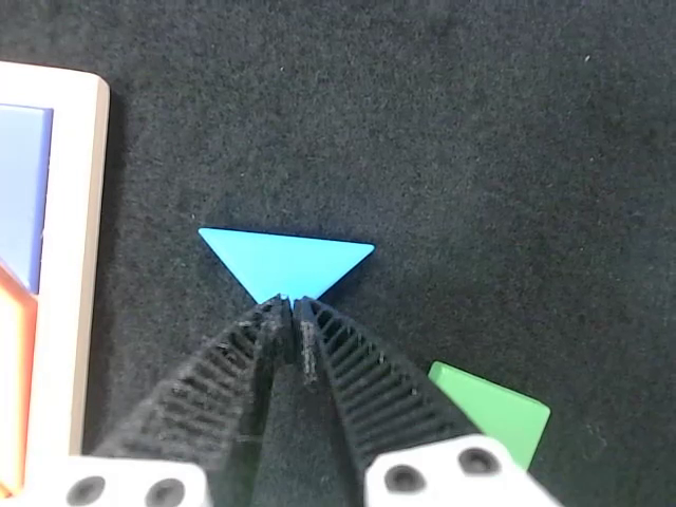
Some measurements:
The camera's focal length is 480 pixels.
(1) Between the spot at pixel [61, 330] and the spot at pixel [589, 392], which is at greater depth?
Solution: The spot at pixel [589, 392]
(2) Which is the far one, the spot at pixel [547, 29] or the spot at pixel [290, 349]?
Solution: The spot at pixel [547, 29]
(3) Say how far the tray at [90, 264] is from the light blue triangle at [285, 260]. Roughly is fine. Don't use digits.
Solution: Fifty-three millimetres
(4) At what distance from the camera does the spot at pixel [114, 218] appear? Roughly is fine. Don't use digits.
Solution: One hundred thirty-five millimetres
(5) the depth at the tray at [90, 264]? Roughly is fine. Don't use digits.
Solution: One hundred thirty-one millimetres
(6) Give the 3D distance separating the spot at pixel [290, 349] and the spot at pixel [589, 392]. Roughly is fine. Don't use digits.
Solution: Ninety-six millimetres
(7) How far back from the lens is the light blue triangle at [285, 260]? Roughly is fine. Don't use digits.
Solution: One hundred thirty-five millimetres
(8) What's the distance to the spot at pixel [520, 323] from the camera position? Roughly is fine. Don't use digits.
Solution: One hundred forty-eight millimetres
